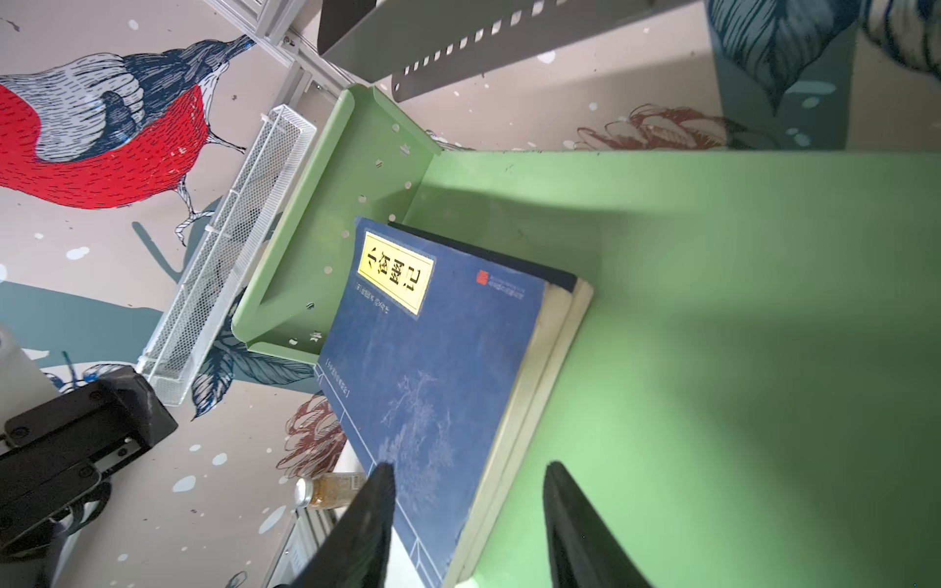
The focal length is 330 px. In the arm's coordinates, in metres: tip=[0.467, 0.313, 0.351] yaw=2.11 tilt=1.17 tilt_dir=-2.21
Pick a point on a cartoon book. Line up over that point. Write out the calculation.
Cartoon book: at (456, 325)
Going straight down, the gripper lands at: (562, 484)
Error right in the picture ~ -0.029 m
Error up in the picture ~ 0.063 m
Picture right, in the arm's axes = (cos(yaw), sin(yaw)) = (cos(2.11), sin(2.11)) = (-0.513, 0.858)
Picture up, in the arm's axes = (-sin(yaw), cos(yaw)) = (-0.858, -0.513)
Move = error right * picture right + error up * picture up = -0.029 * (-0.513, 0.858) + 0.063 * (-0.858, -0.513) = (-0.039, -0.057) m
Target = tip + move = (0.467, 0.313) + (-0.039, -0.057) = (0.428, 0.256) m
Length of the move = sqrt((-0.039)**2 + (-0.057)**2) = 0.069 m
Lined up before moving (within 0.02 m)? 0.069 >= 0.02, so no
